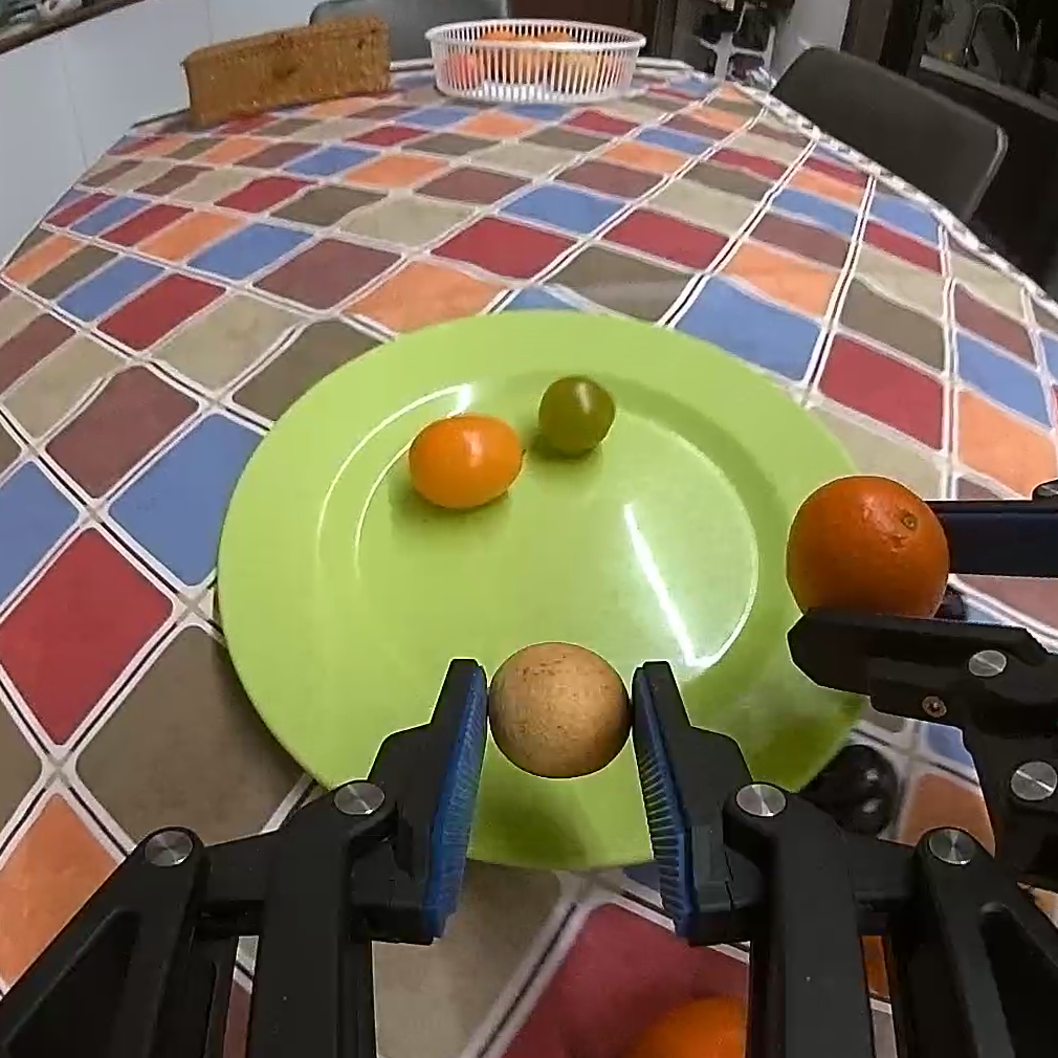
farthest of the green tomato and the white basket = the white basket
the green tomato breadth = 25 millimeters
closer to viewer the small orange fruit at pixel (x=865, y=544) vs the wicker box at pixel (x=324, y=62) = the small orange fruit
